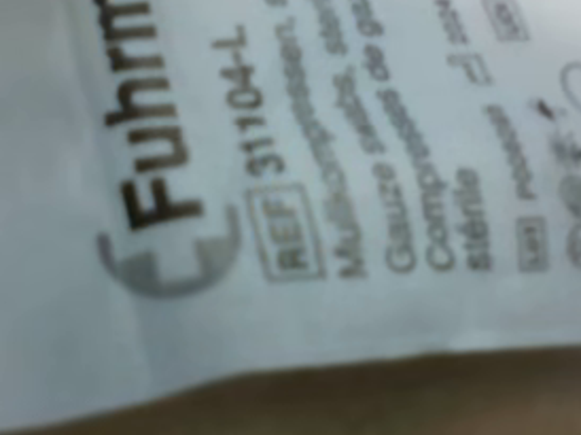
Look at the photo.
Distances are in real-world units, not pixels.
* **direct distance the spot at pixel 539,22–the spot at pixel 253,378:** 40 mm
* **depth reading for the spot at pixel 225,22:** 99 mm
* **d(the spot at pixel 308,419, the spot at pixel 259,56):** 37 mm
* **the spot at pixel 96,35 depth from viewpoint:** 97 mm
